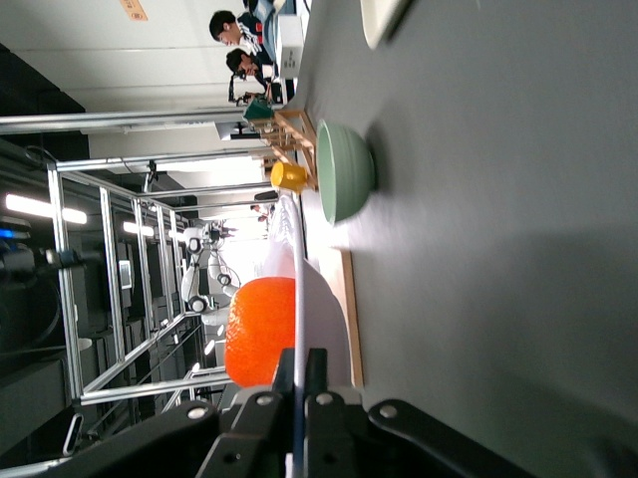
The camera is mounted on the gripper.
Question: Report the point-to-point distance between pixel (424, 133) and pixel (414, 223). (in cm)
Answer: Approximately 8.6 cm.

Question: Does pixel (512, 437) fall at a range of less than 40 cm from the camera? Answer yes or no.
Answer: Yes.

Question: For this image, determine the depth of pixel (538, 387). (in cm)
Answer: Approximately 20.9 cm.

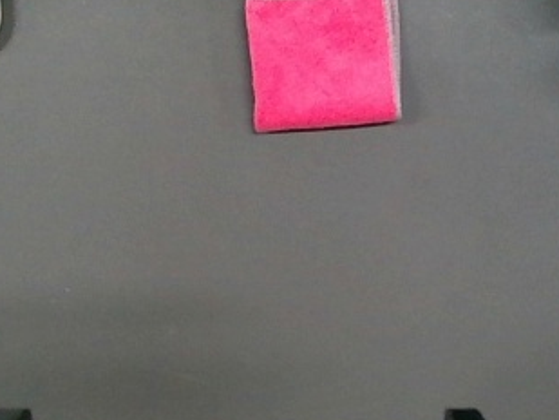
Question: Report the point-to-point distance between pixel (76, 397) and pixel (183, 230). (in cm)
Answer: Approximately 19.0 cm.

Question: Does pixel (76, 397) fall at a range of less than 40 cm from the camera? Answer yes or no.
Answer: No.

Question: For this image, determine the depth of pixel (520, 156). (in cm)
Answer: Approximately 58.4 cm.

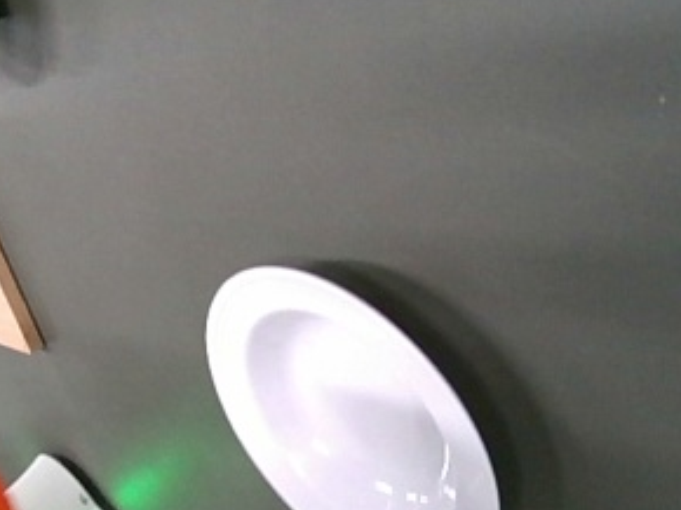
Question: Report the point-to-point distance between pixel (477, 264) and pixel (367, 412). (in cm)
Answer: Approximately 14.8 cm.

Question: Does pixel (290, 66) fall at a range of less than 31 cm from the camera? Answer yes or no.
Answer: No.

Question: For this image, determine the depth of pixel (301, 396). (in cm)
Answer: Approximately 59.3 cm.

